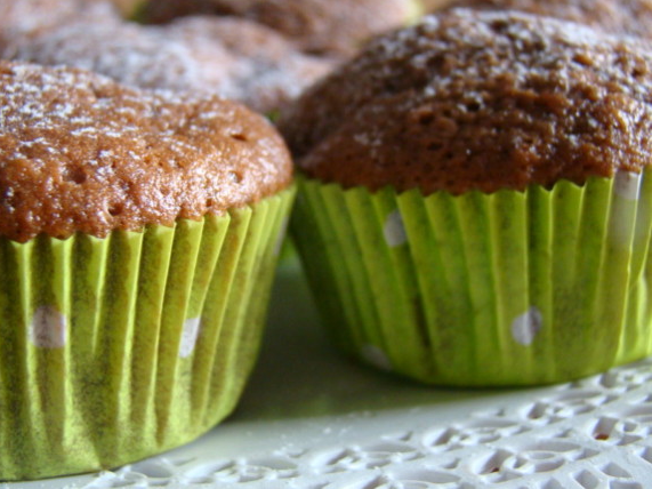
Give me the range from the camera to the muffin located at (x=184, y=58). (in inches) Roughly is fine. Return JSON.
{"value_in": 10}

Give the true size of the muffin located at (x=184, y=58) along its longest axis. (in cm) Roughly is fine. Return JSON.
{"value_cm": 7}

